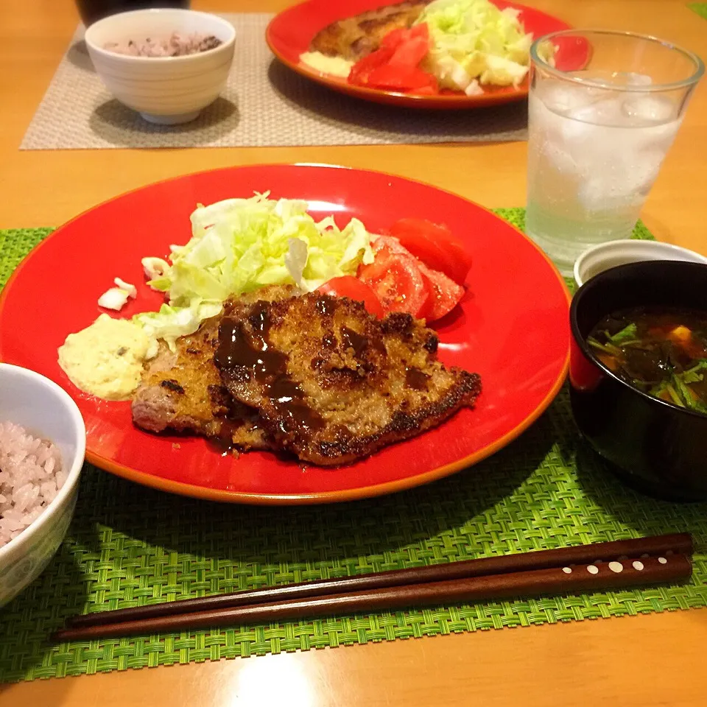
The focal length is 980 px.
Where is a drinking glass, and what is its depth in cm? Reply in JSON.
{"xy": [599, 133], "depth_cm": 48.6}
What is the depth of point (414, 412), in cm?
41.2
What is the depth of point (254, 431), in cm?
40.7
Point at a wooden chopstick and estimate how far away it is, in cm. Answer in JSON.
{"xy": [410, 598], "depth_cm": 37.2}
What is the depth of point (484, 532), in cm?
39.7
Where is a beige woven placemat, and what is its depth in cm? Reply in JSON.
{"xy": [249, 109], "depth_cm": 67.0}
